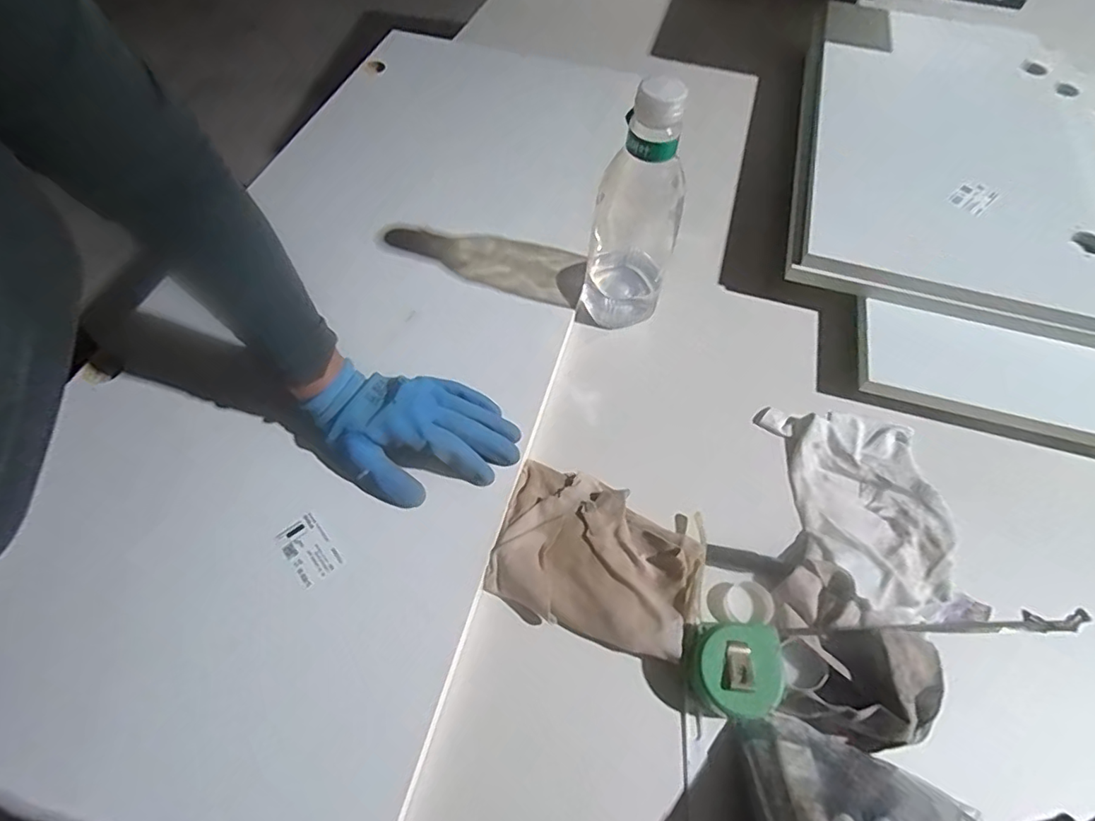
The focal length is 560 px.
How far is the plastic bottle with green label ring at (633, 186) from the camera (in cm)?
53.6
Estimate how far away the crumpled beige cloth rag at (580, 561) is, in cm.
46.4
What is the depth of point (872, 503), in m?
0.476
